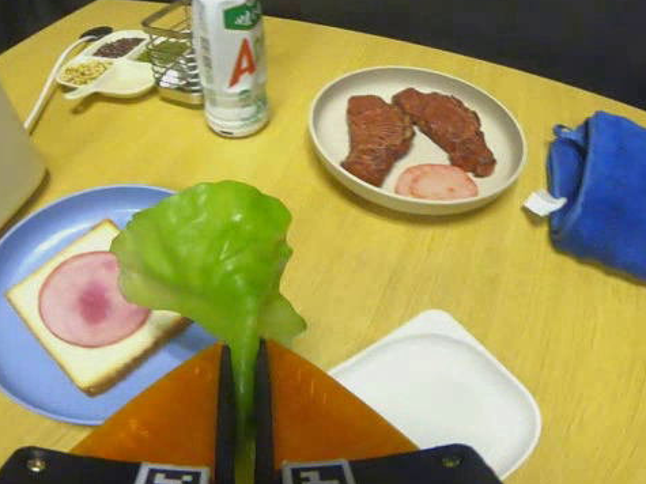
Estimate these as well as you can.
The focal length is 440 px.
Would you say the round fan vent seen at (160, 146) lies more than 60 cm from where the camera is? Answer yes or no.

No round fan vent in view, so I can't say.

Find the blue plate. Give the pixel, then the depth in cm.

(11, 278), 26.4 cm

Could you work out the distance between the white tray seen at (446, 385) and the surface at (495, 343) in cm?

roughly 5.3 cm

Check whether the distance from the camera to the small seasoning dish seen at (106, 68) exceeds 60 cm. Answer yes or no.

no

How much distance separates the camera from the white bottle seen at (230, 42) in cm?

roughly 31.0 cm

